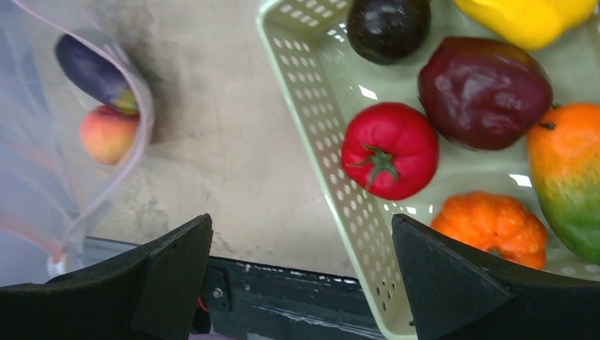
Relative to my fingers, the purple eggplant at pixel x=90, y=71 is on my left.
The horizontal offset in the image from the tool tip to the red tomato at pixel x=390, y=146 is 7 cm right.
In the gripper's forward direction, the gap from the tips to the pale green basket at pixel x=332, y=84 measures 19 cm.
